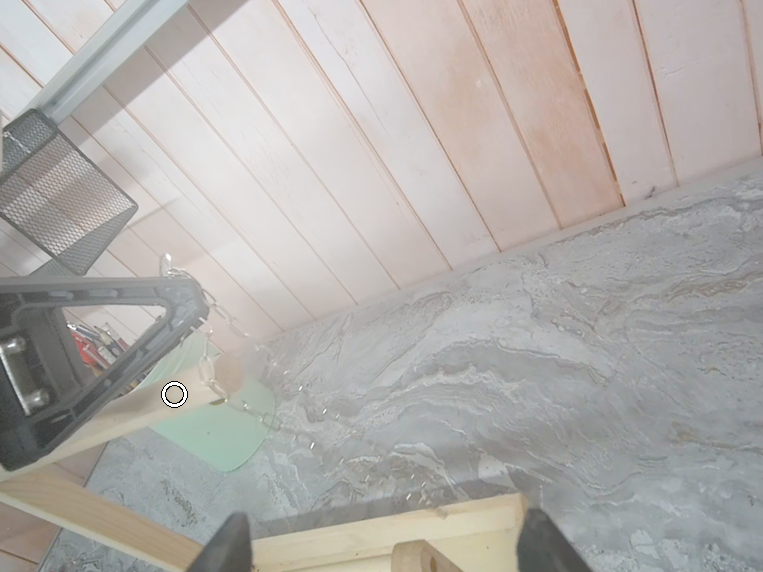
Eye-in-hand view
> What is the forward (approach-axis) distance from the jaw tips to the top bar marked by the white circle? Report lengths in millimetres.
110
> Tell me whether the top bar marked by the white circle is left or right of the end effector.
left
